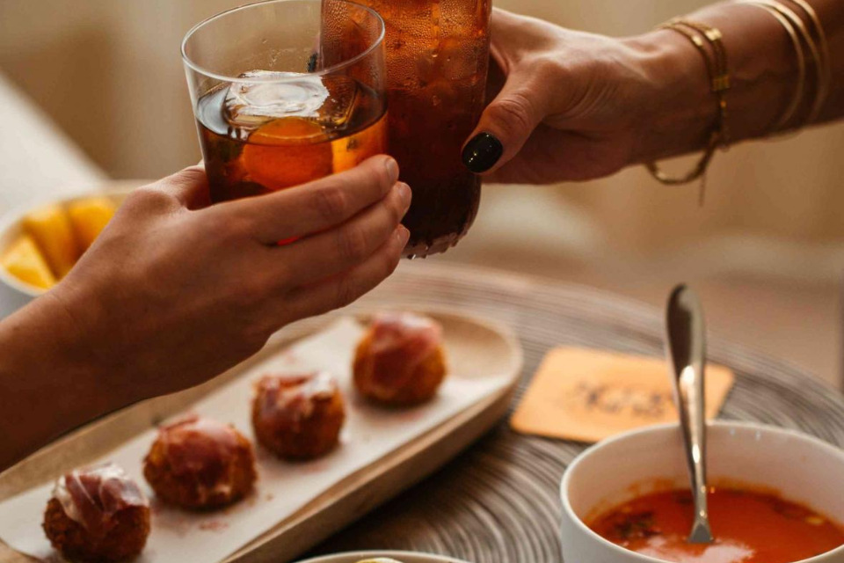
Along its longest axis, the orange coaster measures four inches.
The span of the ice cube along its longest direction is two inches.
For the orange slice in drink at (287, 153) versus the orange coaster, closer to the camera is the orange slice in drink.
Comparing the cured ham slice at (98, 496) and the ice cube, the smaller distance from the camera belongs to the ice cube.
